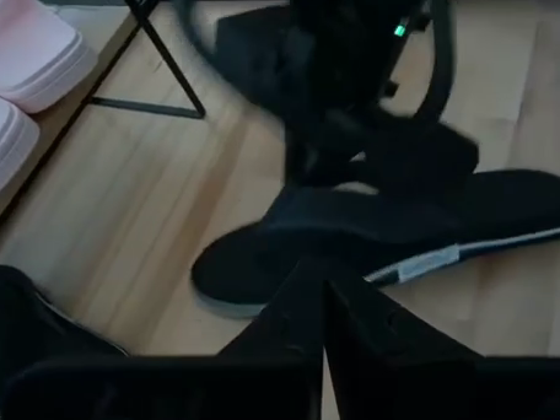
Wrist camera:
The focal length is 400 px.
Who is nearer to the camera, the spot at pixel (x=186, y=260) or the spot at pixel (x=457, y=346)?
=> spot at pixel (x=457, y=346)
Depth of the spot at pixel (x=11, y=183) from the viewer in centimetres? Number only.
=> 28.9
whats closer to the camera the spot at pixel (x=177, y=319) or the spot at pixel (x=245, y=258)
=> spot at pixel (x=245, y=258)
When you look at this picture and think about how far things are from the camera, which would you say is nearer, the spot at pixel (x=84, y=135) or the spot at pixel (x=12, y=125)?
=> spot at pixel (x=12, y=125)
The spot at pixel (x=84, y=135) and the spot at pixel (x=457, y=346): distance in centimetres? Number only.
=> 56.1
